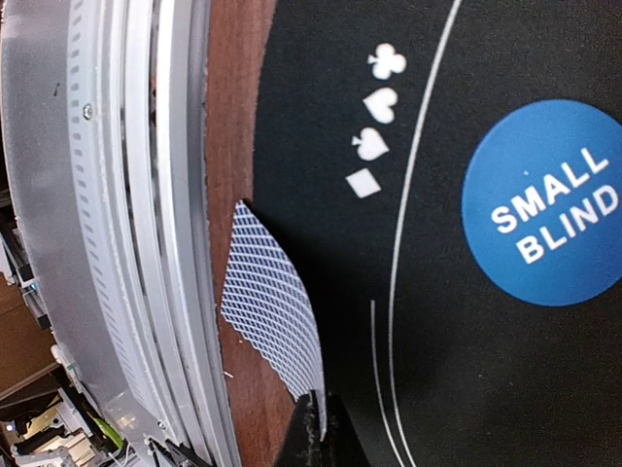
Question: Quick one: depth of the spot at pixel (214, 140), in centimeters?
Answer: Maybe 11.4 centimeters.

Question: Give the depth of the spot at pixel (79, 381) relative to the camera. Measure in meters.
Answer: Roughly 0.509 meters.

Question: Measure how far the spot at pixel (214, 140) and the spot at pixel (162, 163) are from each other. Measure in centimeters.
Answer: ~3.5 centimeters

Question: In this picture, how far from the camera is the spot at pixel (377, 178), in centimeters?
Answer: Roughly 8.5 centimeters from the viewpoint.

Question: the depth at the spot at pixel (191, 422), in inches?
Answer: It's 8.7 inches away.

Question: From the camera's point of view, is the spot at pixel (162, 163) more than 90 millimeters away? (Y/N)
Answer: Y

